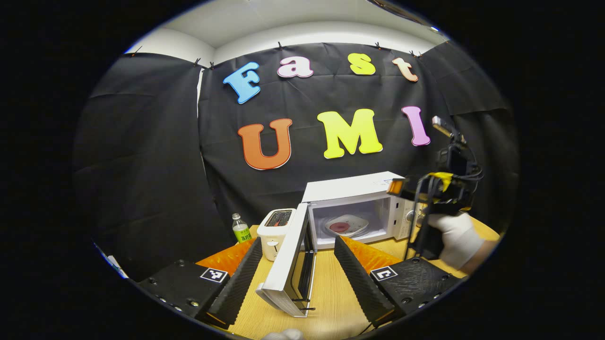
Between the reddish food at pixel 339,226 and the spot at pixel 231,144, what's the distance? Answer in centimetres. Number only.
71.8
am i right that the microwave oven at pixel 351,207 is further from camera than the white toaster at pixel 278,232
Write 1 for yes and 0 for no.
1
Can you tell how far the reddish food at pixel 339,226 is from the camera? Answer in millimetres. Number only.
559
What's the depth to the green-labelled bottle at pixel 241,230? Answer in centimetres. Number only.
46.8
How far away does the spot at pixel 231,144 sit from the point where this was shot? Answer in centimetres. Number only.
76.6
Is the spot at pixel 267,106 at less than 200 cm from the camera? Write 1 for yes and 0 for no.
1
